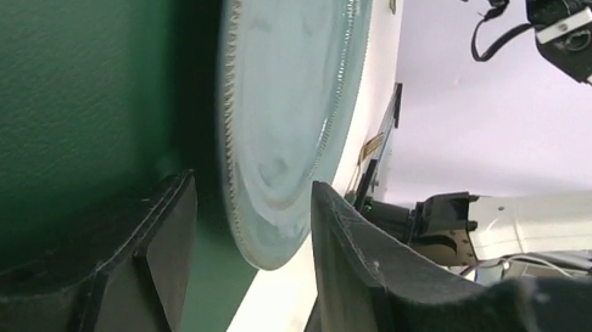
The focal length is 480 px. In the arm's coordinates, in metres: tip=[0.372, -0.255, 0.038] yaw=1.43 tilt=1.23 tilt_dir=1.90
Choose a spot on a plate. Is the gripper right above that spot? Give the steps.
Plate: at (295, 26)
Spot straight below the gripper: (169, 167)
Gap right in the image ≈ 0.108 m
Gap up in the image ≈ 0.025 m
Image right, in the arm's axes = (cos(yaw), sin(yaw)) = (cos(1.43), sin(1.43)) = (0.140, 0.990)
Image up, in the arm's axes = (-sin(yaw), cos(yaw)) = (-0.990, 0.140)
Move = gap right · image right + gap up · image up = 0.108 · (0.140, 0.990) + 0.025 · (-0.990, 0.140) = (-0.010, 0.110) m
Goal = tip + move = (0.372, -0.255) + (-0.010, 0.110) = (0.362, -0.145) m
Length of the move = √((-0.010)² + 0.110²) = 0.110 m
Lined up (within 0.02 m)? 0.110 ≥ 0.02, so no
